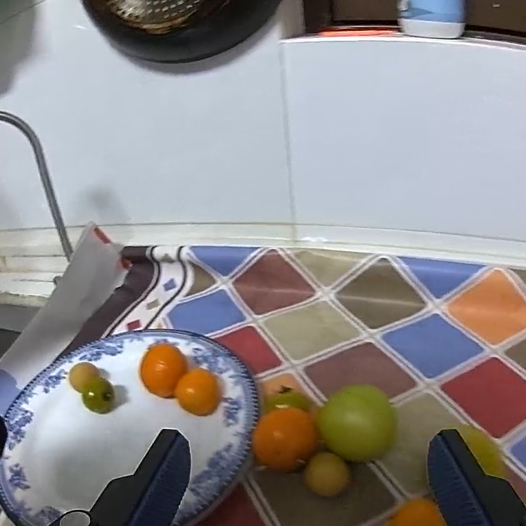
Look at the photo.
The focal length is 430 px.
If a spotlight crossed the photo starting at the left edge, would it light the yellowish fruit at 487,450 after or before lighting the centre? after
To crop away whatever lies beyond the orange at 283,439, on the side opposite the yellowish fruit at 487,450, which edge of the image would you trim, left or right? left
